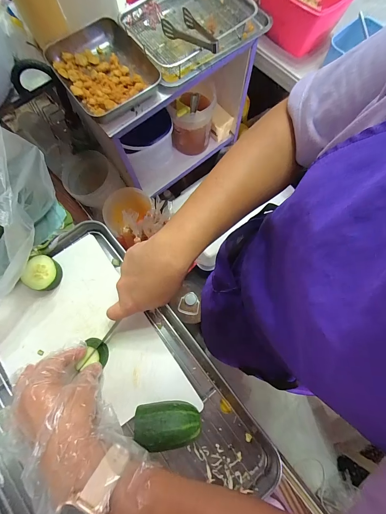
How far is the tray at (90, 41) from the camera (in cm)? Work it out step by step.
Edges: (75, 31), (133, 106)
Physical size ≈ 23.0 cm
Size in pixels = √((133 - 75)² + (106 - 31)²) = 95 px
Focal length ≈ 250 px
Distance = focal length · physical size / size in pixels = 250 · 23.0 / 95 = 60.5 cm
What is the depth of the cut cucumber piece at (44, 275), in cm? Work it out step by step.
Edges: (20, 276), (62, 276)
Physical size ≈ 5.6 cm
Size in pixels = 62 - 20 = 42 px
Distance = focal length · physical size / size in pixels = 250 · 5.6 / 42 = 33.3 cm
